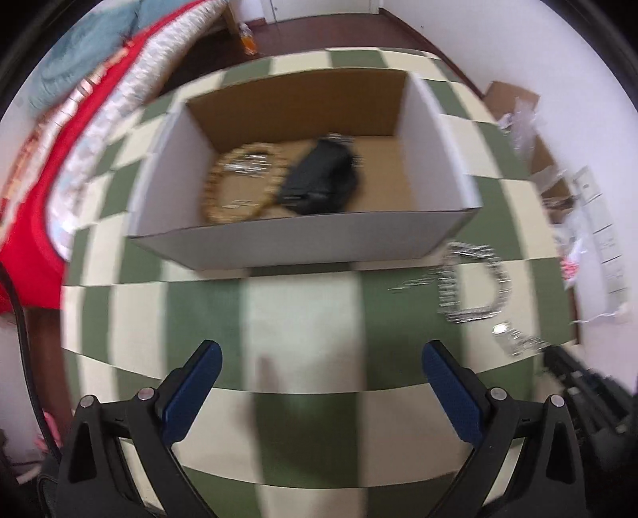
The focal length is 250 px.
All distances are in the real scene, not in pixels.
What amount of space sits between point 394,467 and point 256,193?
228 millimetres

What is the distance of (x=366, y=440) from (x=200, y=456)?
128mm

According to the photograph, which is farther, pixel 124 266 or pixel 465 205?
pixel 124 266

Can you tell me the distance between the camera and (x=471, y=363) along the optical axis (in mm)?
137

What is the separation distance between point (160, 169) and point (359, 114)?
0.152 m

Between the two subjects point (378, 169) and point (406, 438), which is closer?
point (406, 438)

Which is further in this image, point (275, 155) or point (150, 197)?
point (275, 155)

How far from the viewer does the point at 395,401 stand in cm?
13.6

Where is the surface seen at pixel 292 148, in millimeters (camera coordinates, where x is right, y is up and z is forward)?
(-23, 103, 189)

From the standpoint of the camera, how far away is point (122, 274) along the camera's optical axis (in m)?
0.176

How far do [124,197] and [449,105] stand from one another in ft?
1.235

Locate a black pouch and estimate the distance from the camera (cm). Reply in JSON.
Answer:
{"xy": [319, 179], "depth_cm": 12.2}

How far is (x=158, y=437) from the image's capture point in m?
0.045

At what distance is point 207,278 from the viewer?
0.167 meters

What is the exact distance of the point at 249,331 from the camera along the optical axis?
0.509 ft

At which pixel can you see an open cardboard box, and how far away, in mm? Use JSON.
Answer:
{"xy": [303, 239], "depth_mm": 121}

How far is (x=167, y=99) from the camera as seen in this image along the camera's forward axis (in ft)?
0.811

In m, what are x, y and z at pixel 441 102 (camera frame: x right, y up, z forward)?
(0.133, 0.185, 0.198)

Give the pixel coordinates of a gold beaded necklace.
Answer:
[239, 183]

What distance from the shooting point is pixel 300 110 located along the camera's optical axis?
0.159 meters
